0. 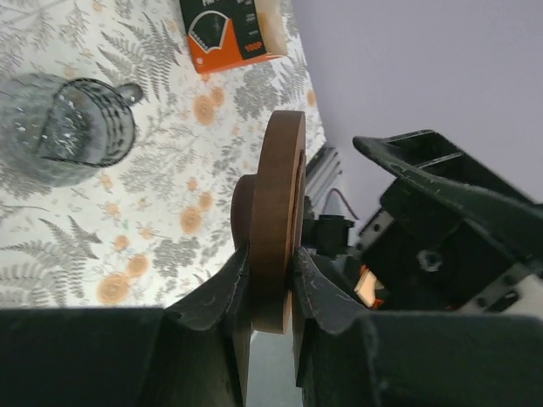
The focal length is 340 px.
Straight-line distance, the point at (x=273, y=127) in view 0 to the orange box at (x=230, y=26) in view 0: 39.6 cm.
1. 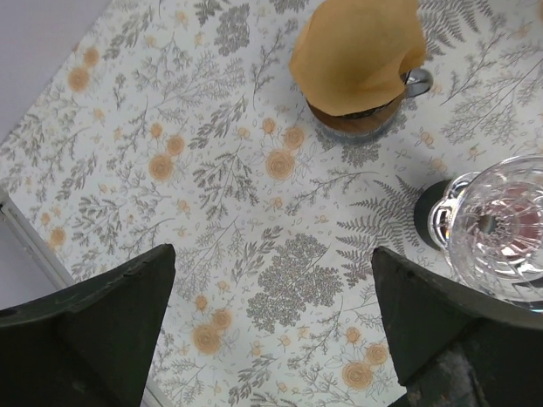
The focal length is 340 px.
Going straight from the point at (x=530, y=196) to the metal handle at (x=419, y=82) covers 16.2 cm.
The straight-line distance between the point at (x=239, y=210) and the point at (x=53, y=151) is 33.7 cm.
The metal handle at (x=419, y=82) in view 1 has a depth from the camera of 35.1 cm.
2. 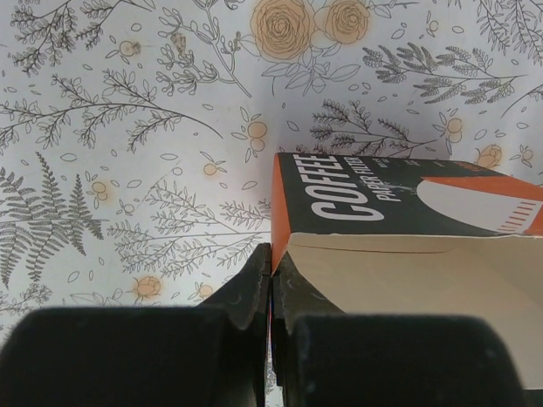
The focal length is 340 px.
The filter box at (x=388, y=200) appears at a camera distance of 15.4 cm.
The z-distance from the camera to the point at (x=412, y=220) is 13.2 cm.
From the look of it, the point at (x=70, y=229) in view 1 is 55.6 cm from the camera.
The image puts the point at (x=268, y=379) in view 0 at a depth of 68.8 cm.
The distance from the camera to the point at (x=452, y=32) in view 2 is 21.9 cm.
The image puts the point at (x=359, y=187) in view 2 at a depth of 17.1 cm.
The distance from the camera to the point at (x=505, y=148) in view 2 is 24.5 cm.
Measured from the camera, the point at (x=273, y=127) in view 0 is 12.3 cm away.
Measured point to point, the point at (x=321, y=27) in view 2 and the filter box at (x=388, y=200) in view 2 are 12.6 cm apart.
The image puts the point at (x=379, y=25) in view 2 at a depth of 21.5 cm.
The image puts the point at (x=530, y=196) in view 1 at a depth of 25.2 cm.
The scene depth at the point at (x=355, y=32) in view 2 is 21.6 cm.
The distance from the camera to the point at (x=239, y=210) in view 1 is 48.3 cm.
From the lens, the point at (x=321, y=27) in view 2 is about 21.4 cm away.
